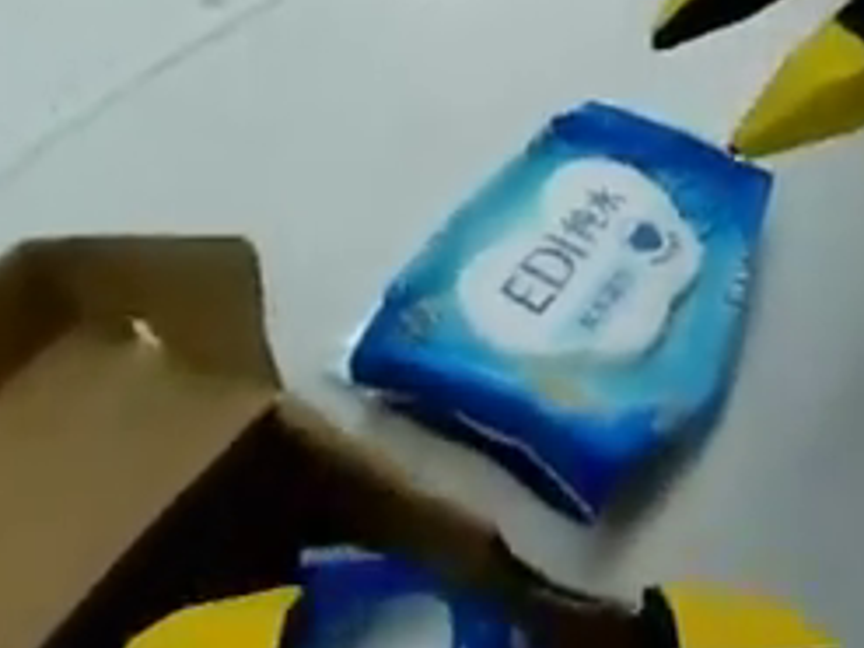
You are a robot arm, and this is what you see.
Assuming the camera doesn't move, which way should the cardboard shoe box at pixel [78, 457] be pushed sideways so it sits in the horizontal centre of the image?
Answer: right
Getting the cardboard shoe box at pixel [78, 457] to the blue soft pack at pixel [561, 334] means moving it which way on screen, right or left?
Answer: right
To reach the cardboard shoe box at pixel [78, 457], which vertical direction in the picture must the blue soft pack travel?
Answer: down
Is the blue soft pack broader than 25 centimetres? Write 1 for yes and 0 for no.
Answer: 0
